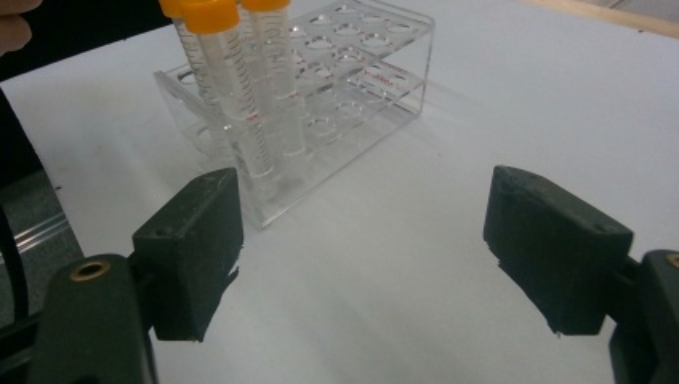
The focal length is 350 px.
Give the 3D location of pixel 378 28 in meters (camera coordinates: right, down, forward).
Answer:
(0.026, -0.106, 0.225)

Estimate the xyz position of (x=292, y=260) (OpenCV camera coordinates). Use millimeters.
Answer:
(-26, 37, 191)

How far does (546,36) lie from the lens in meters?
0.35

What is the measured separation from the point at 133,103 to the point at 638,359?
1.171 feet

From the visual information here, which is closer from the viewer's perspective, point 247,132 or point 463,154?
point 247,132

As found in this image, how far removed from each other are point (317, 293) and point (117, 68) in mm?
330

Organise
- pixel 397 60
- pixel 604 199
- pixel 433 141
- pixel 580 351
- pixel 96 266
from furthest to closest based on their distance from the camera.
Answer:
1. pixel 397 60
2. pixel 433 141
3. pixel 604 199
4. pixel 580 351
5. pixel 96 266

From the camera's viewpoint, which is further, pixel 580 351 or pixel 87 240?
pixel 87 240

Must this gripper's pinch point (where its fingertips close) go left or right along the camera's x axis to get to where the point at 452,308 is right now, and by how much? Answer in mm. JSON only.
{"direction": "right", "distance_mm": 46}

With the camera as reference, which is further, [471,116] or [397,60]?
[397,60]

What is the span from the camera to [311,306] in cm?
17.2

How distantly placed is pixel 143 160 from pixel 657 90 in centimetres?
40.4

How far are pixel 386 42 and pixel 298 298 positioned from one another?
15.8cm

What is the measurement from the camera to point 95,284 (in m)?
0.06

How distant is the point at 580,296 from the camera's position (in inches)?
2.87

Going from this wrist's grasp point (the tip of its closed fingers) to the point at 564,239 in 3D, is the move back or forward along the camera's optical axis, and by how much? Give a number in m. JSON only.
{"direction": "back", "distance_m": 0.039}

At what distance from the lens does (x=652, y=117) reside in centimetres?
25.6

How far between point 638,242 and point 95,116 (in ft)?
1.30

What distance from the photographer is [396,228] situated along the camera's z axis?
202mm

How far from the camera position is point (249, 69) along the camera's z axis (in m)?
0.17

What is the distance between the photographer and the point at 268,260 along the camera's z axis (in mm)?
192

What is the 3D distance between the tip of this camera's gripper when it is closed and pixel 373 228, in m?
0.09

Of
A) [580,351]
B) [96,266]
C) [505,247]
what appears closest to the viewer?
[96,266]

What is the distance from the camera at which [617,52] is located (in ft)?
1.05

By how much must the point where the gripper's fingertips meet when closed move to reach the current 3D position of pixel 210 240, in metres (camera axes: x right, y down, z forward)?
(-0.038, 0.005, -0.033)

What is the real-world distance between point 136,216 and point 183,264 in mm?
178

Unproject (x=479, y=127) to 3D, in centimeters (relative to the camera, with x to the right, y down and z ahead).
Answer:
(10.5, -4.8, 25.9)
